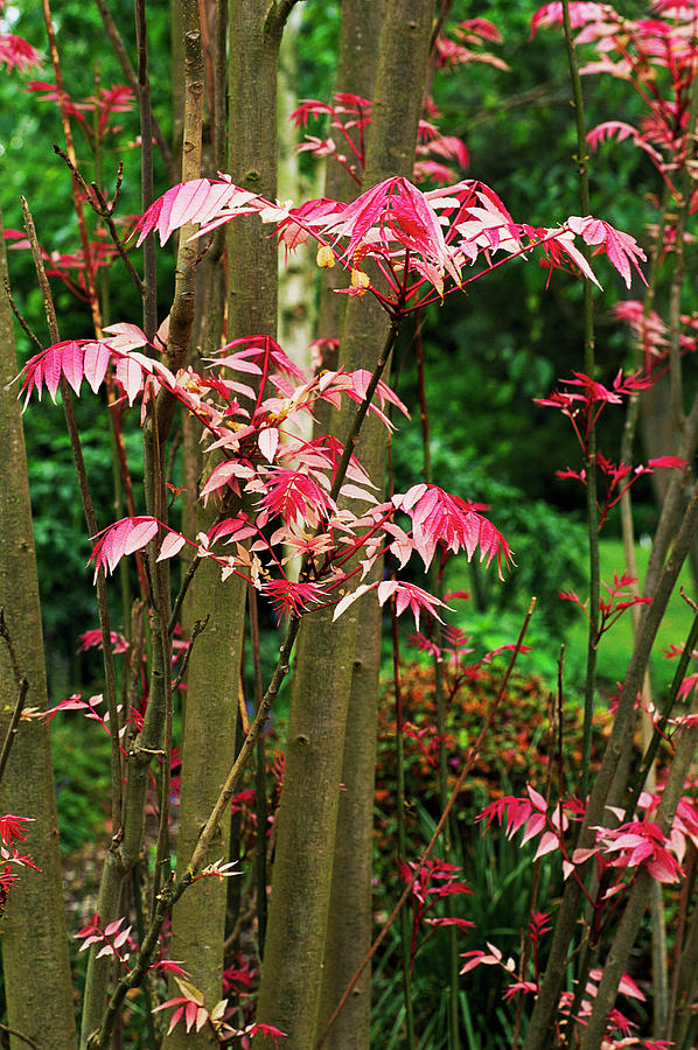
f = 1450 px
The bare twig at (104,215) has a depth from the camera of 1.18 metres.
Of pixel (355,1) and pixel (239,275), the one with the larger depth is pixel (355,1).
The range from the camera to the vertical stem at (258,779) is 1.61 metres.
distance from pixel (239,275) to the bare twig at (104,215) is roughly 0.28 metres
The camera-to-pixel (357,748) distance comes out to 1.71 metres.
